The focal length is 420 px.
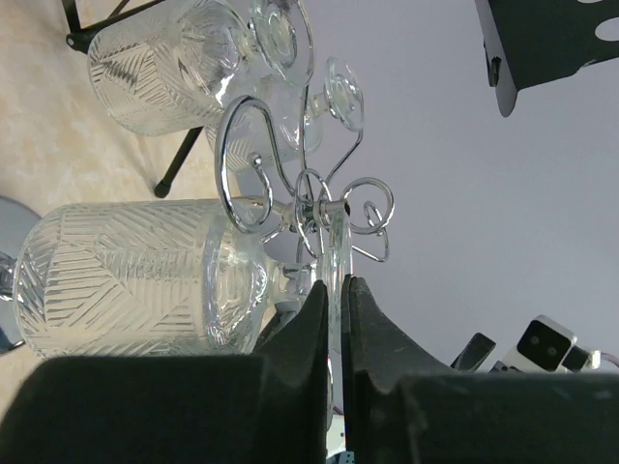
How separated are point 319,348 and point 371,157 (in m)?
0.703

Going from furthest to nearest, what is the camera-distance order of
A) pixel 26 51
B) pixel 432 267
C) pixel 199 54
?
1. pixel 432 267
2. pixel 26 51
3. pixel 199 54

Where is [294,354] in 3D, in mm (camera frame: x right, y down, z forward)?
(-3, 24, 81)

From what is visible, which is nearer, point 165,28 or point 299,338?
point 299,338

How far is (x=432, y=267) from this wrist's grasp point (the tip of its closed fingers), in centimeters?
68.0

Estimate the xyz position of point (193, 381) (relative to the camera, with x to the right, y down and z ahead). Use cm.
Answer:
(-0.9, 1.2, 3.4)

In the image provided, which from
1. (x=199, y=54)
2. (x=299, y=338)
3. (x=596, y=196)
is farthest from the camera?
(x=596, y=196)

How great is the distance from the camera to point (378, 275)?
0.835 meters

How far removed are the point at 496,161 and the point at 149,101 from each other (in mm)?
608

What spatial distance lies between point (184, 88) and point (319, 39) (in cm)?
56.7

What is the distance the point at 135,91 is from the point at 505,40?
233 millimetres

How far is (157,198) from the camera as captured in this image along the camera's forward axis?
60.5 cm

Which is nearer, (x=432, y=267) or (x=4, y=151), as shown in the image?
(x=4, y=151)

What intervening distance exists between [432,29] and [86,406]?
2.444 feet

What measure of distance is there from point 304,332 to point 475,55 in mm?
688

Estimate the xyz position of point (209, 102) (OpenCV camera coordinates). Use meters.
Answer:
(-0.054, -0.070, 0.230)

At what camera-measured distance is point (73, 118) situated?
1.623ft

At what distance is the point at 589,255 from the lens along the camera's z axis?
684 millimetres

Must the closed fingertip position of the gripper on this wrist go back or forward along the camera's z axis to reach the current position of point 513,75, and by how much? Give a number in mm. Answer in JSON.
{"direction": "forward", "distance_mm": 96}

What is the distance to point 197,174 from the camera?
0.692 m

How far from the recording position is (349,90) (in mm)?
312

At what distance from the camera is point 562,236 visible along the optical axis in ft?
2.257

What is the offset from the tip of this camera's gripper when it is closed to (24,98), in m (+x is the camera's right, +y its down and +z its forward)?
(-0.301, -0.156, 0.297)

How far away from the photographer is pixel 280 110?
23.3 centimetres

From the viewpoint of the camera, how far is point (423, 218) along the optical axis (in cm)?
76.4

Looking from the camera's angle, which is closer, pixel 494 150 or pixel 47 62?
pixel 47 62

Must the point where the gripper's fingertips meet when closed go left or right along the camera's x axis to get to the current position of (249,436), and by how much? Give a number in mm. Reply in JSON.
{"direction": "left", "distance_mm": 16}
